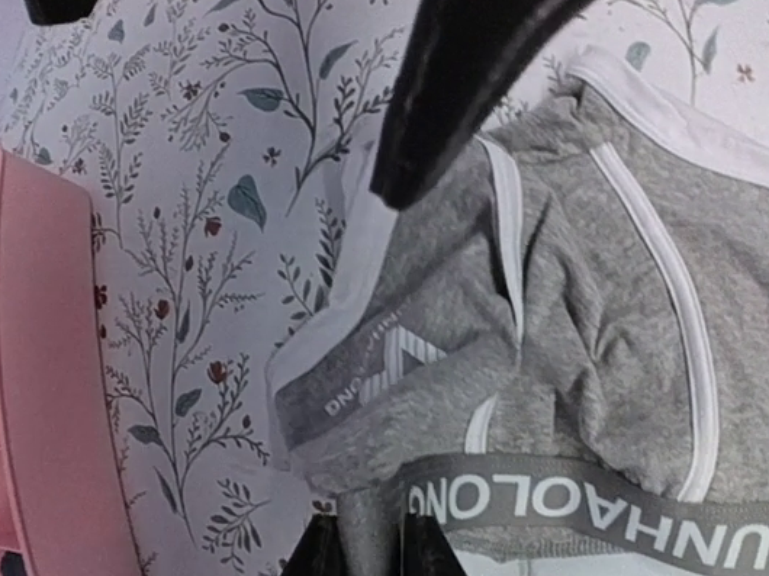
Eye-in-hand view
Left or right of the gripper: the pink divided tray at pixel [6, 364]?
Left
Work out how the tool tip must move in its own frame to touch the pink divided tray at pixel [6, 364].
Left by 18.6 centimeters, down by 3.6 centimeters, forward by 10.2 centimeters
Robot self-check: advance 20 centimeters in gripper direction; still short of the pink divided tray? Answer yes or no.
No
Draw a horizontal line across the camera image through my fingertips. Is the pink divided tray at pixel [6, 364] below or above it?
Above
